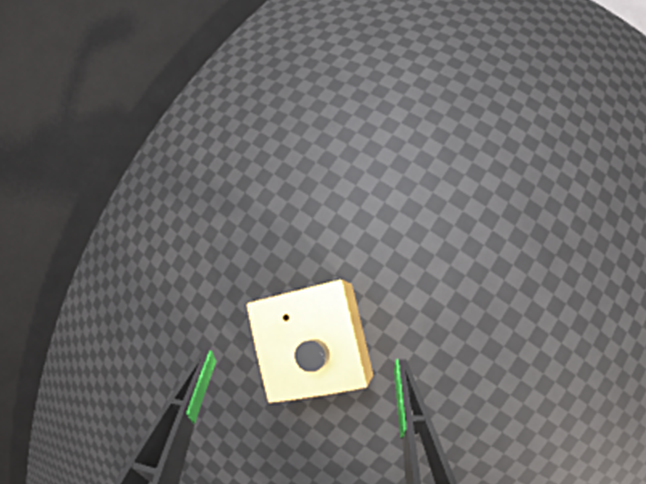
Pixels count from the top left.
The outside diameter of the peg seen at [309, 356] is 17 mm.
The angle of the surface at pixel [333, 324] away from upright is 90°.
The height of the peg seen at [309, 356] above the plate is 10 mm.
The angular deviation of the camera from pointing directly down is 19°.
